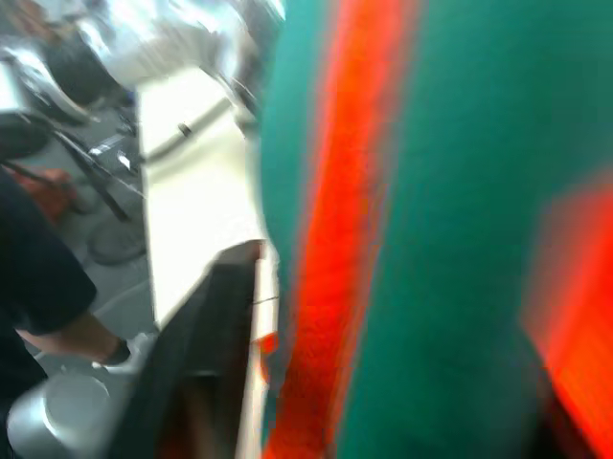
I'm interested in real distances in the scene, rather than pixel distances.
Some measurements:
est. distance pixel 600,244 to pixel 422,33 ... 5 centimeters.
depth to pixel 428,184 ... 6 centimeters.
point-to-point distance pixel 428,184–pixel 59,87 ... 31 centimeters.
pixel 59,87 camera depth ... 28 centimeters.
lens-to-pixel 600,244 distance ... 6 centimeters.
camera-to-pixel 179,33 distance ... 26 centimeters.
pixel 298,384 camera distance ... 7 centimeters.
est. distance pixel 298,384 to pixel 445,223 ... 4 centimeters.
